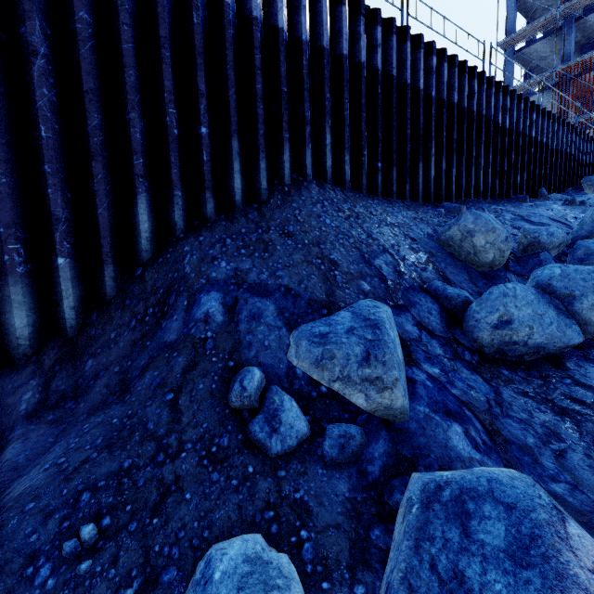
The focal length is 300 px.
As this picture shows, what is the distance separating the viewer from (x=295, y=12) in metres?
5.48

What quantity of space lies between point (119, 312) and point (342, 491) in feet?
11.9

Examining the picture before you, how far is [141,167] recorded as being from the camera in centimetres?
430

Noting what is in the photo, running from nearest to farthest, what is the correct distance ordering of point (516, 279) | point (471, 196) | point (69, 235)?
point (69, 235) < point (516, 279) < point (471, 196)

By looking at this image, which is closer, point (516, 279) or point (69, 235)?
point (69, 235)

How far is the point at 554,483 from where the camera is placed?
7.59 ft

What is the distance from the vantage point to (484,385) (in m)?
3.26

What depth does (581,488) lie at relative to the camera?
2256 millimetres

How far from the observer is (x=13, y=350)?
12.4 feet

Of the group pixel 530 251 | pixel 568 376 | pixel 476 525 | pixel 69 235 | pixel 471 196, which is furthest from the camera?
pixel 471 196

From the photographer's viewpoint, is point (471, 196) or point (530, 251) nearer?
point (530, 251)

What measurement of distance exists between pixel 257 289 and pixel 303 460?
221 cm

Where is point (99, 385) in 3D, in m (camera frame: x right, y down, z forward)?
(-2.29, 1.03, 3.45)

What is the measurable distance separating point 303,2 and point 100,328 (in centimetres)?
662

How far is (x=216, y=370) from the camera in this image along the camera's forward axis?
123 inches

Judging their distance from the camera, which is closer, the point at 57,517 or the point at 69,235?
the point at 57,517

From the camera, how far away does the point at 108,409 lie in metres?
3.08

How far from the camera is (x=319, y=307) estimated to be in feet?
12.7

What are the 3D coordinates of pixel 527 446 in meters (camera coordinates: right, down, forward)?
(2.01, 1.30, 2.58)

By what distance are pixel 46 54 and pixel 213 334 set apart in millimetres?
4080

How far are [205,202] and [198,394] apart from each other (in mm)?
3196

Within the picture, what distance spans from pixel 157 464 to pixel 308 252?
3.27 meters

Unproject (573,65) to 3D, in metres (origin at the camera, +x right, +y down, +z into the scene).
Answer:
(19.90, -16.69, 21.41)
